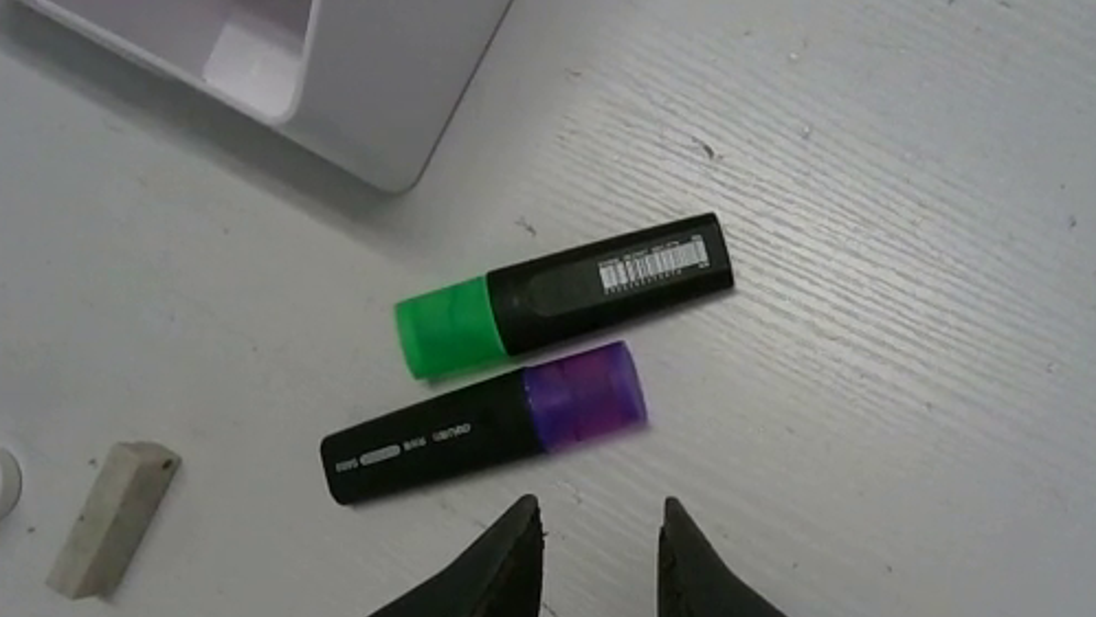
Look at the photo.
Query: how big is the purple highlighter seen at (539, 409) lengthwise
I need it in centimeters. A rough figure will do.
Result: 10 cm.
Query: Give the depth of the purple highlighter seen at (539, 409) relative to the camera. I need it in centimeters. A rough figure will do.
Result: 26 cm.
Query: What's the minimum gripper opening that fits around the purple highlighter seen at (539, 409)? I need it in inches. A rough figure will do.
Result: 1 in.
